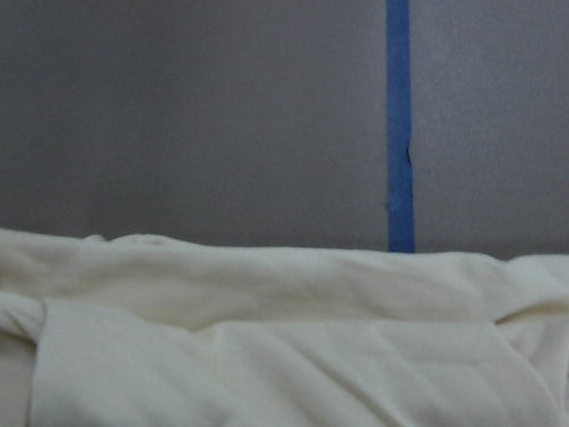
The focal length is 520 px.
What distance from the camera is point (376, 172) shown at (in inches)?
8.33

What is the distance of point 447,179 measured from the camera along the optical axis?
0.695 feet

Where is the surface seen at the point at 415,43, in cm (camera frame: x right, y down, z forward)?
(5.6, -7.3, 22.8)

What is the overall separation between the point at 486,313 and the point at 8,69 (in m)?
0.21

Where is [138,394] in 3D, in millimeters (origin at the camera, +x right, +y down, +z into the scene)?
(-45, 56, 161)

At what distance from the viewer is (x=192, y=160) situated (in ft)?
0.69

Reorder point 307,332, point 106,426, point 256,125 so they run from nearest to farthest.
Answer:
point 106,426, point 307,332, point 256,125

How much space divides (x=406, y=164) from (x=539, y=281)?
0.06m

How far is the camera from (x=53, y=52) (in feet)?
0.73

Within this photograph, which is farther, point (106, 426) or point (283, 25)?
point (283, 25)

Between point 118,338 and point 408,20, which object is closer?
point 118,338

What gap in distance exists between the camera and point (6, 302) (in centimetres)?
16.7

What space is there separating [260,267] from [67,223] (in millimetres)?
81

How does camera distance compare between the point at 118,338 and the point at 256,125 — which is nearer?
the point at 118,338

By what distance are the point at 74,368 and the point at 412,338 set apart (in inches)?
4.40

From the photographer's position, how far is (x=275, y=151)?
0.698 feet

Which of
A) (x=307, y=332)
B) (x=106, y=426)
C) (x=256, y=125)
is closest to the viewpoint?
(x=106, y=426)

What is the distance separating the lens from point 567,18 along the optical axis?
0.768ft

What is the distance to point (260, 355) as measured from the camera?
0.18 m

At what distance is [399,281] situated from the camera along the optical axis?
0.604 ft

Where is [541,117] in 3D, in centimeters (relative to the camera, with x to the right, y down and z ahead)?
(10.5, -4.0, 22.0)

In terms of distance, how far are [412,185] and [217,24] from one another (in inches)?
4.30

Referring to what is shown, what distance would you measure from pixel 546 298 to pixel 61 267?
167mm
